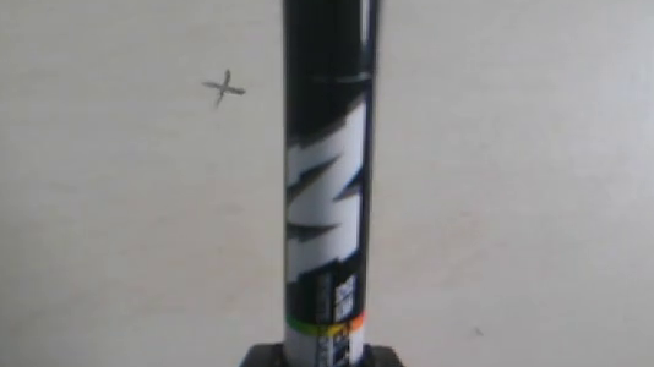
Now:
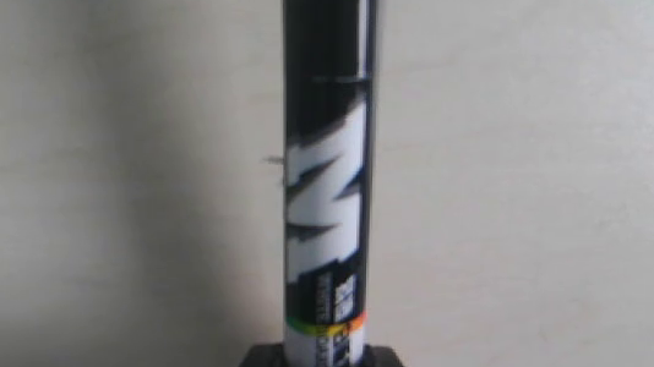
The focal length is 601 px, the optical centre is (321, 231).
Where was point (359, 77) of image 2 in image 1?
moved
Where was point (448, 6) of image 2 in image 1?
out of view
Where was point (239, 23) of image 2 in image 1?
out of view
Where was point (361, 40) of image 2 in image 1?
moved
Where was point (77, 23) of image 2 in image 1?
out of view
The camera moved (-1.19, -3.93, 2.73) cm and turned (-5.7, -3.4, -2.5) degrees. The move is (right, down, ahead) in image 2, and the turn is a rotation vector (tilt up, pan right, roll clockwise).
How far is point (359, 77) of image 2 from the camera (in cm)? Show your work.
Same point in image 1: it moved, so can't triangulate
Depth by eye ≈ 8.1 cm
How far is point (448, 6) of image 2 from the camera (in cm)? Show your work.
Same point in image 1: out of view, so can't triangulate
Depth by eye ≈ 10.8 cm
